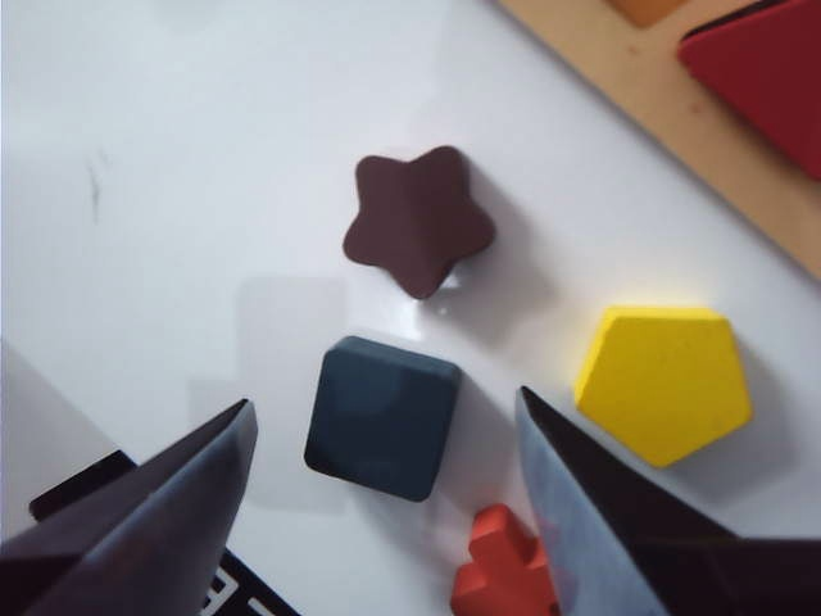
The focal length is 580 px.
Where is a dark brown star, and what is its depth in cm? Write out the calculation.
Pixel: (420, 217)
Opposite edges: (343, 251), (473, 194)
Size in the image = sqrt((473 - 343)**2 + (251 - 194)**2) = 142 px
True size ~ 3.2 cm
Depth = focal length * true size / size in the image = 580 * 3.2 / 142 = 13.1 cm
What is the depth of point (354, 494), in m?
0.165
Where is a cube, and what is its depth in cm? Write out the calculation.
Pixel: (385, 416)
Opposite edges: (362, 486), (399, 348)
Size in the image = sqrt((399 - 362)**2 + (486 - 348)**2) = 143 px
True size ~ 3.5 cm
Depth = focal length * true size / size in the image = 580 * 3.5 / 143 = 14.2 cm
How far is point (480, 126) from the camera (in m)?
0.132
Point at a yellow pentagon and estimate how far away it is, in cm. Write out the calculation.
Pixel: (662, 379)
Opposite edges: (662, 466), (665, 306)
Size in the image = sqrt((665 - 662)**2 + (466 - 306)**2) = 160 px
True size ~ 3.5 cm
Depth = focal length * true size / size in the image = 580 * 3.5 / 160 = 12.7 cm
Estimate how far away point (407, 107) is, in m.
0.135
